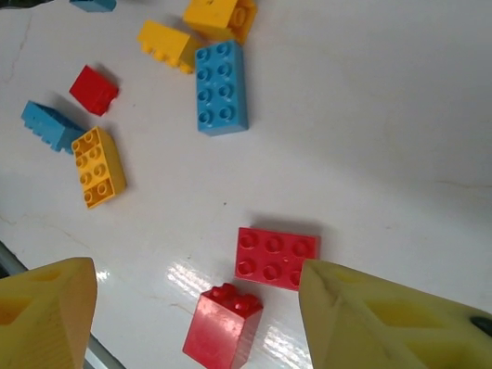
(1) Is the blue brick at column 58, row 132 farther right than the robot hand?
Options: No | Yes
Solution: No
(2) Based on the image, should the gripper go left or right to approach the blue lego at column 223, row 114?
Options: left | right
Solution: right
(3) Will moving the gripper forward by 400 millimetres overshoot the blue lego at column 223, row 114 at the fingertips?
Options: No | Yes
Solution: Yes
